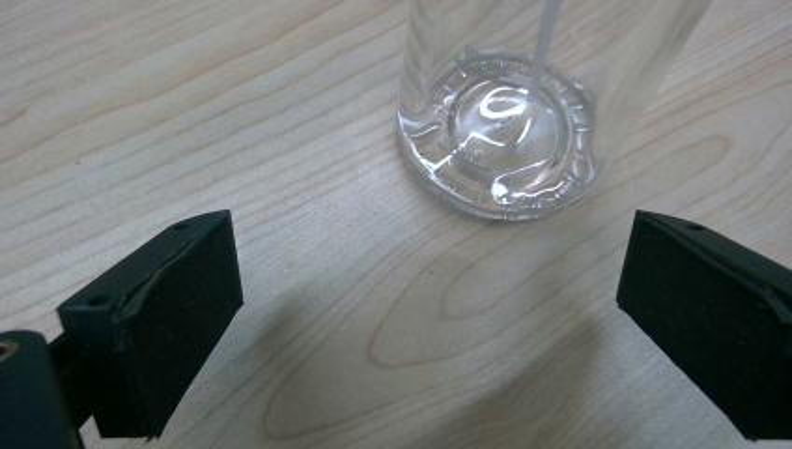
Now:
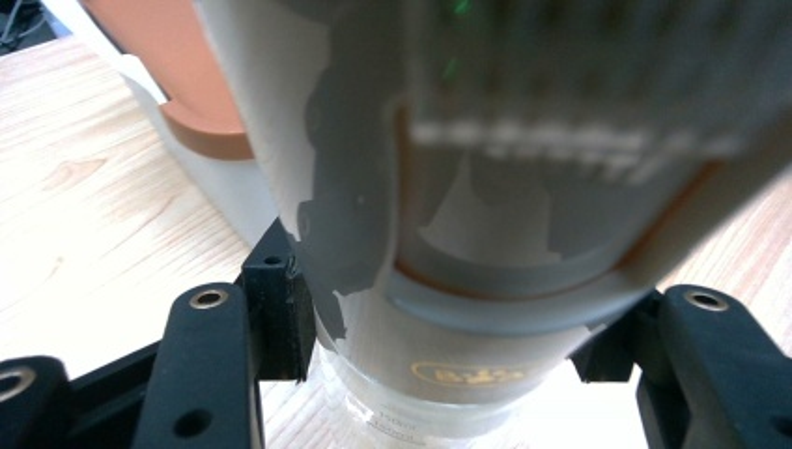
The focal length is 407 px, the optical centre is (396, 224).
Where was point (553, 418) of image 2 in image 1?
out of view
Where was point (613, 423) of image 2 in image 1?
out of view
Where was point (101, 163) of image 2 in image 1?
out of view
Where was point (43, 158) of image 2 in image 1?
out of view
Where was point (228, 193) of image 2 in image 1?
out of view
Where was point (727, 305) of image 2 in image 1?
out of view
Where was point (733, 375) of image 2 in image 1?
out of view
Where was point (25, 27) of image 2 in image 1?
out of view
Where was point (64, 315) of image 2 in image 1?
out of view
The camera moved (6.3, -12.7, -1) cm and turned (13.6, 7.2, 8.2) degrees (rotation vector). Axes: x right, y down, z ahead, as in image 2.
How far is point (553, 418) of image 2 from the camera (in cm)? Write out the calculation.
Same point in image 1: out of view, so can't triangulate
Estimated depth: about 17.7 cm
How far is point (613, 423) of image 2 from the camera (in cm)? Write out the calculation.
Same point in image 1: out of view, so can't triangulate
Estimated depth: about 17.6 cm
